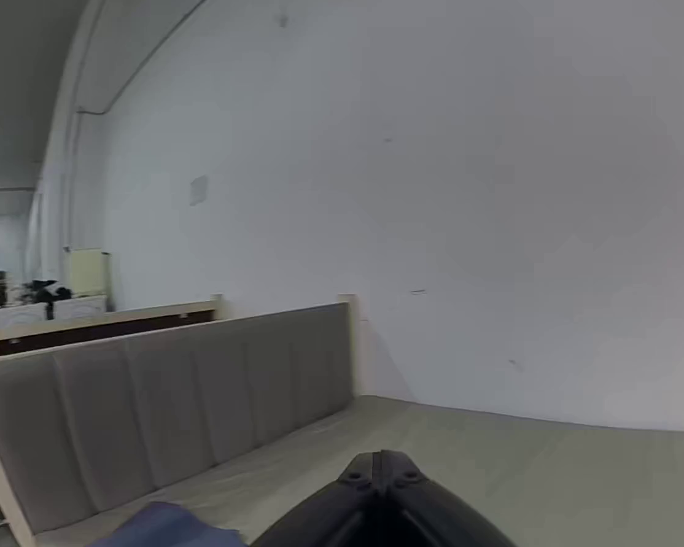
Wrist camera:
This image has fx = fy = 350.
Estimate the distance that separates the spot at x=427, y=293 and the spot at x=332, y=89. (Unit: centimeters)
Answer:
Somewhere around 94.4 cm.
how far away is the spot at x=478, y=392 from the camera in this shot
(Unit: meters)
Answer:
Depth: 1.025 m.
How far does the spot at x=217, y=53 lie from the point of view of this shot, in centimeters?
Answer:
Maybe 197.3 cm.
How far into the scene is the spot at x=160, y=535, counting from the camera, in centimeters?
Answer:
Looks like 45.7 cm.
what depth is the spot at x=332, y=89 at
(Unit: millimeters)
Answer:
It's 1370 mm away.
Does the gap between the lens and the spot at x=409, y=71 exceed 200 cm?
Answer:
No.
